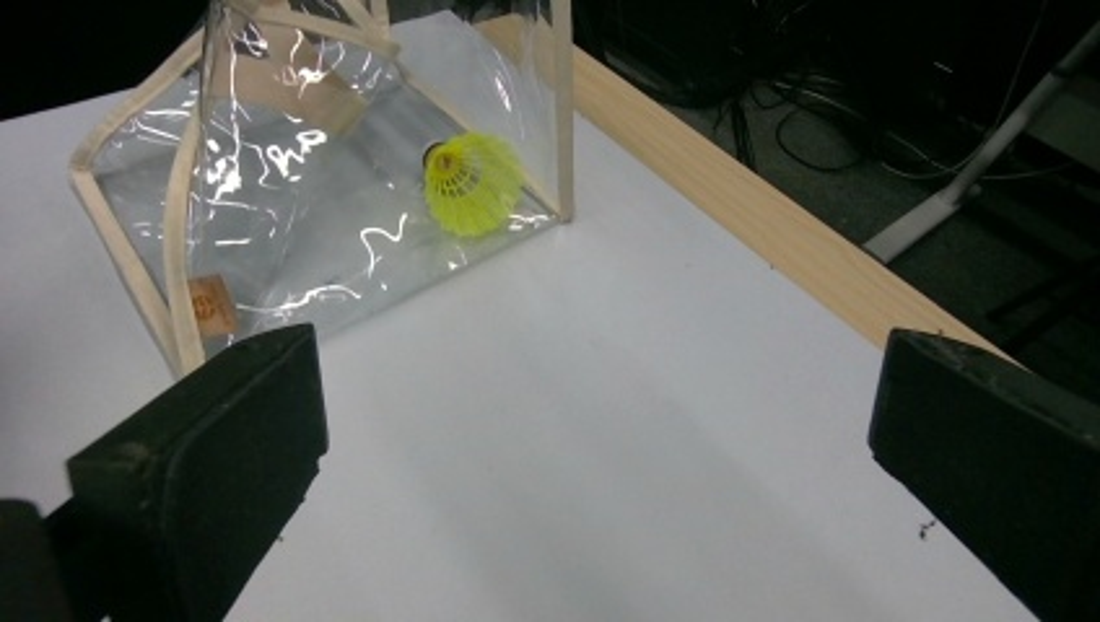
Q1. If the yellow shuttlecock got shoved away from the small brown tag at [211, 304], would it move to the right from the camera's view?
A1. Yes

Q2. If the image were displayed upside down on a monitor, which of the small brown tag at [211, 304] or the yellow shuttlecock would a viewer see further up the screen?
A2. The small brown tag

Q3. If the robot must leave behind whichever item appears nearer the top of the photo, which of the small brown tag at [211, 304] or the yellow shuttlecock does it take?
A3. The small brown tag

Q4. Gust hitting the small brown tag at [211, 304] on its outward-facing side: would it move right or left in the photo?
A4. Right

